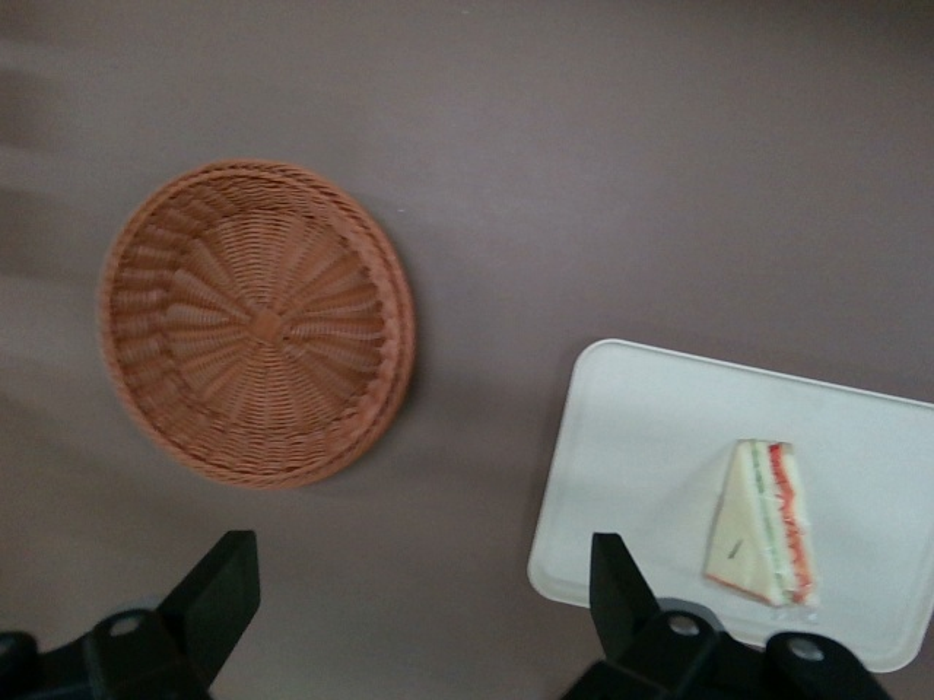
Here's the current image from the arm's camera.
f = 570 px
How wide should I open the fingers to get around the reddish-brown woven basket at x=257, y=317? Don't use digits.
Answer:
twenty-nine centimetres
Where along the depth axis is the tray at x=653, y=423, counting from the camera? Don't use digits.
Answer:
fifty-three centimetres
